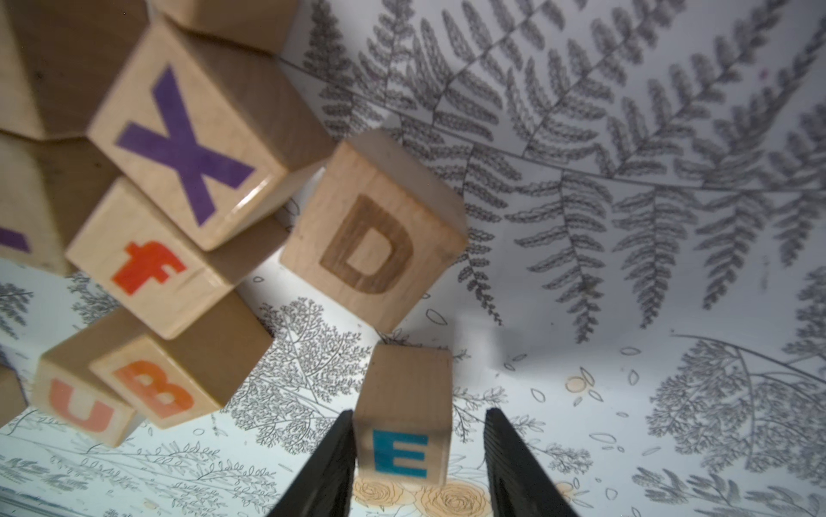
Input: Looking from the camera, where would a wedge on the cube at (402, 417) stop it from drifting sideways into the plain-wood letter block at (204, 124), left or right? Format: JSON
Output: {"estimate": "left"}
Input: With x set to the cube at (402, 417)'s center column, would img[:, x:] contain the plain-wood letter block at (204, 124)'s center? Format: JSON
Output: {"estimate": "no"}
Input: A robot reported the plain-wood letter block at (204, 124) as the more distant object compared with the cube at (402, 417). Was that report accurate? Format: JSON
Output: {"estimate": "no"}
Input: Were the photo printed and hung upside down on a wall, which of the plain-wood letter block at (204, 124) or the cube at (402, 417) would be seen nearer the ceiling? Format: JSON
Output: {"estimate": "the cube"}
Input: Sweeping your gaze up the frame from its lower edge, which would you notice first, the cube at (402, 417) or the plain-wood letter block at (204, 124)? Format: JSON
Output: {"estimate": "the cube"}
